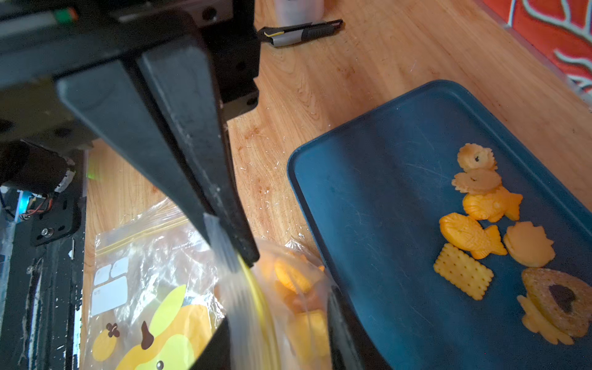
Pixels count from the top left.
- how far r the fingers from the orange fish cookie near (463, 232)
In meters, please. Digits only.
= 0.220
- Along the approach direction, how far is the dark blue tray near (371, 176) past the fingertips? In meters, please. Digits only.
= 0.184
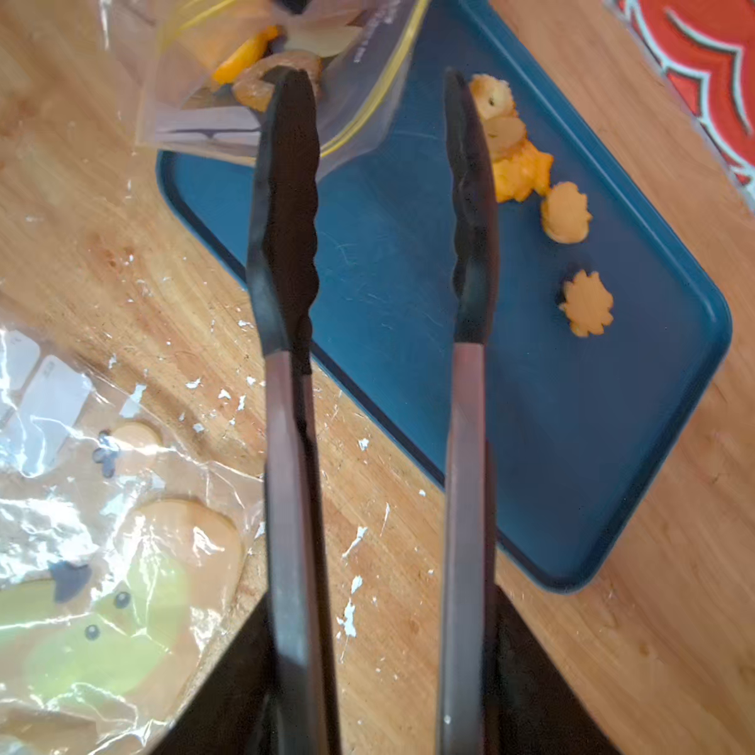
- how far r the fingers from the blue tray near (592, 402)
In meters, please. Digits only.
= 0.275
